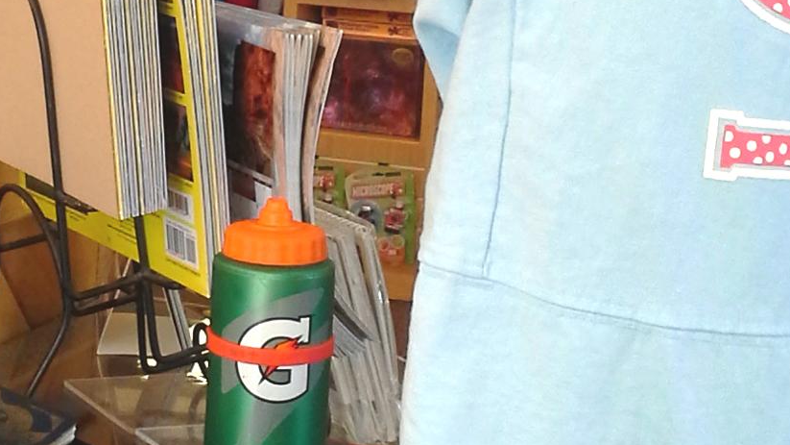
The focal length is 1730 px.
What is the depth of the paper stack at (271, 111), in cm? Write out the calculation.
Edge pixels: (257, 9), (253, 215)
Physical size ≈ 18.4 cm
Apparent size = √((257 − 253)² + (215 − 9)²) = 206 px
Distance from the camera = focal length × physical size ÷ apparent size = 1730 × 18.4 ÷ 206 = 154.5 cm
